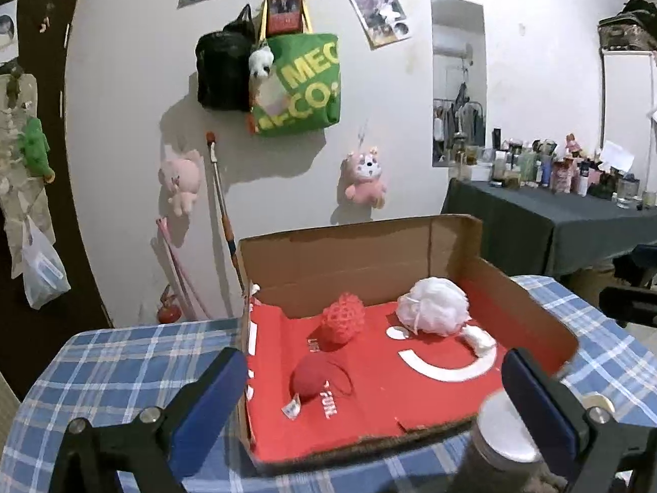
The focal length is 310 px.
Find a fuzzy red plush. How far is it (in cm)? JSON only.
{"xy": [343, 317], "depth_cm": 37.9}
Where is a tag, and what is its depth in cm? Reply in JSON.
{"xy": [293, 408], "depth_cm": 29.2}
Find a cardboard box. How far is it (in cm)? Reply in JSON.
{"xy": [301, 272], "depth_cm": 43.6}
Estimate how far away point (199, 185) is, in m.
1.11
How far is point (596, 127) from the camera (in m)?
1.52
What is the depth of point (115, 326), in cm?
121.7
